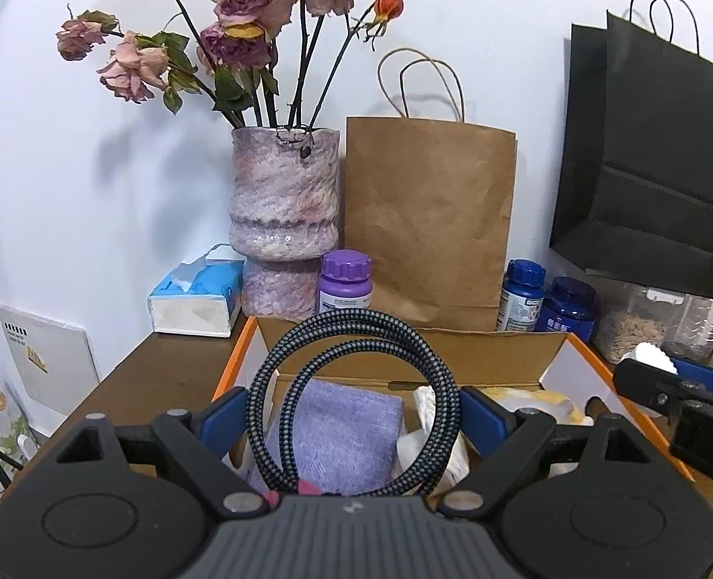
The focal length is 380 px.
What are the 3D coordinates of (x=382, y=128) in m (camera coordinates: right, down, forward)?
(0.030, -0.186, 0.409)

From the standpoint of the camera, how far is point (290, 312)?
0.45m

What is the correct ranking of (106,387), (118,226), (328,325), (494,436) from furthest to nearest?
(118,226), (106,387), (328,325), (494,436)

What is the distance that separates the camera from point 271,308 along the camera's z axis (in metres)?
0.45

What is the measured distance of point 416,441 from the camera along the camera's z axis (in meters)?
0.24

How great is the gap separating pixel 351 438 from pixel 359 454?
0.02 m

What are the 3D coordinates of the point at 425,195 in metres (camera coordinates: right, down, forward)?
(0.079, -0.107, 0.417)

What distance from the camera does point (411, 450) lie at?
0.23 metres

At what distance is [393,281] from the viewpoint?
1.517 feet

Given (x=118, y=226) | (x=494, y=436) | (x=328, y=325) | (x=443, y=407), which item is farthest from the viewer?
(x=118, y=226)

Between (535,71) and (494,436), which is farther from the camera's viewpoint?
(535,71)

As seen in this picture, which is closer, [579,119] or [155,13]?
[579,119]

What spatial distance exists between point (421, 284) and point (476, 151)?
17.1cm

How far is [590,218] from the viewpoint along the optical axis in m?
0.37

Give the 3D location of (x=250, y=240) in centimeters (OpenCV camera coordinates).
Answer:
(-11.7, -5.5, 40.3)

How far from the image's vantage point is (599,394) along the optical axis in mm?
287

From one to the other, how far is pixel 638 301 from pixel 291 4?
20.34 inches

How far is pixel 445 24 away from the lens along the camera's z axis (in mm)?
393

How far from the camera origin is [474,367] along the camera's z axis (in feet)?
1.21

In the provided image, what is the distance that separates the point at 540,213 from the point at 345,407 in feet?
1.25

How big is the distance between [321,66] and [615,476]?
513mm

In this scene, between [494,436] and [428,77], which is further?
[428,77]

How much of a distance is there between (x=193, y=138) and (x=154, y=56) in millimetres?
234
